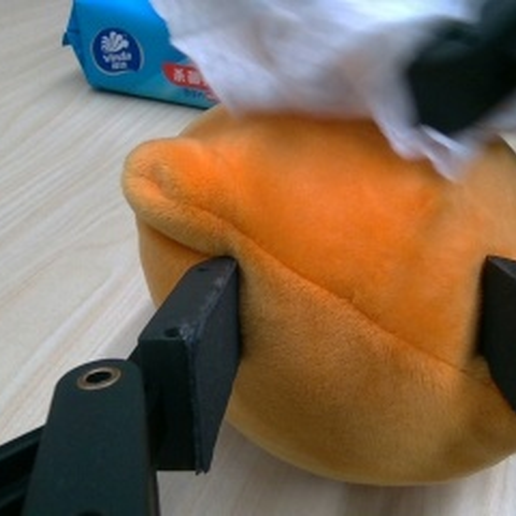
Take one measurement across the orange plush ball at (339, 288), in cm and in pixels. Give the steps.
Real span ≈ 7.2 cm
Edge pixels: (323, 475), (355, 122)
Apparent span = √((355 − 323)² + (475 − 122)²) = 354 px
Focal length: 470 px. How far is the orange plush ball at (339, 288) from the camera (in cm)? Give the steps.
Distance from the camera = focal length × real span ÷ apparent span = 470 × 7.2 ÷ 354 = 9.6 cm
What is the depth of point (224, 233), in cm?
8.9
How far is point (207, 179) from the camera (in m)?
0.089
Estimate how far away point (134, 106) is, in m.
0.312
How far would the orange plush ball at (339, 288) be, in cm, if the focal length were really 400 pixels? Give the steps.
Distance from the camera = focal length × real span ÷ apparent span = 400 × 7.2 ÷ 354 = 8.1 cm
